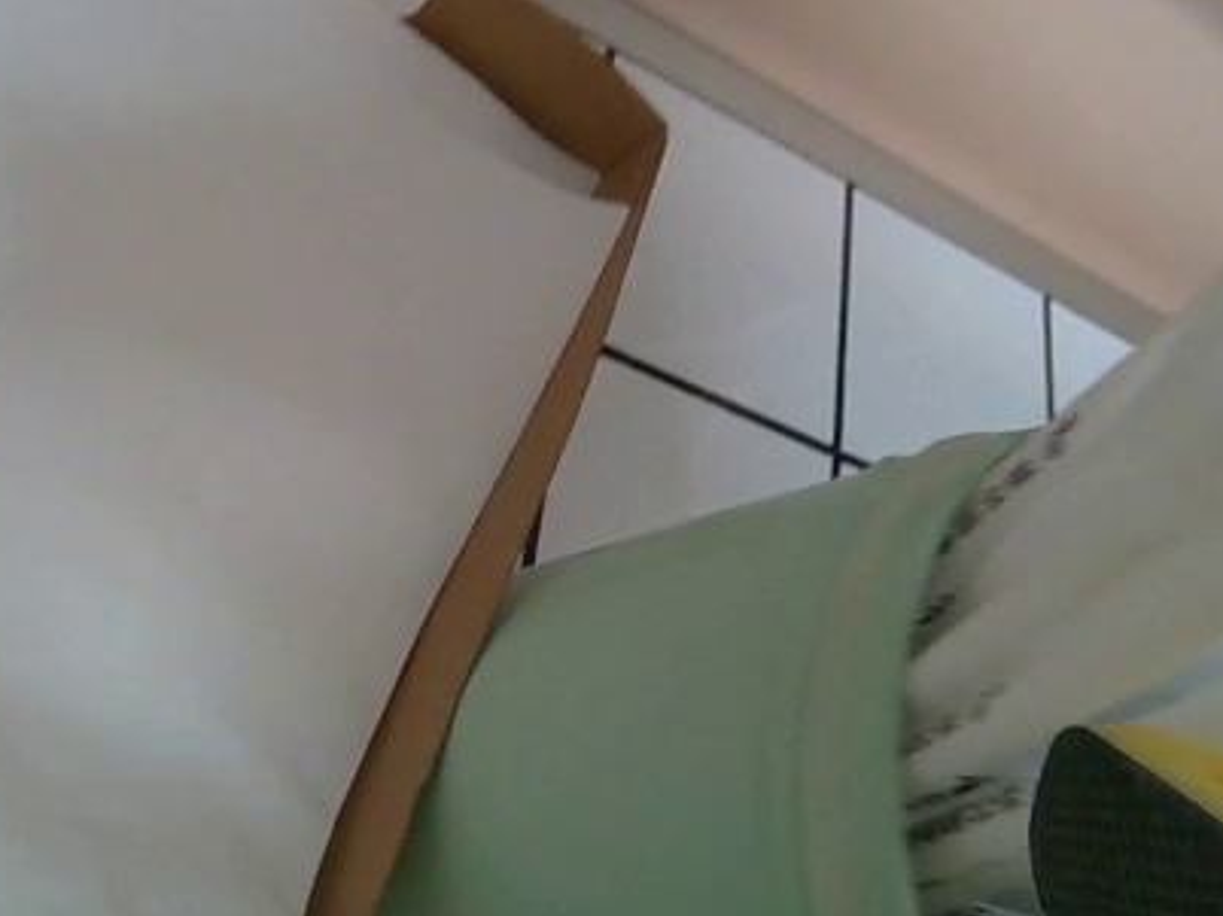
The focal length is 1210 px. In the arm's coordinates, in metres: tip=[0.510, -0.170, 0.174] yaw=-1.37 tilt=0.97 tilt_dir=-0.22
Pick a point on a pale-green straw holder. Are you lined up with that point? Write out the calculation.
Pale-green straw holder: pixel (686, 823)
Going straight down, the gripper lands at: (69, 802)
Gap right in the image ≈ 0.056 m
Gap up in the image ≈ -0.003 m
Image right, in the arm's axes = (cos(yaw), sin(yaw)) = (cos(-1.37), sin(-1.37)) = (0.199, -0.980)
Image up, in the arm's axes = (-sin(yaw), cos(yaw)) = (0.980, 0.199)
Move = gap right × image right + gap up × image up = 0.056 × (0.199, -0.980) + (-0.003) × (0.980, 0.199) = (0.008, -0.055) m
Target = tip + move = (0.510, -0.170) + (0.008, -0.055) = (0.518, -0.225) m
Length of the move = √(0.008² + (-0.055)²) = 0.056 m
Lined up (within 0.02 m)? 0.056 ≥ 0.02, so no
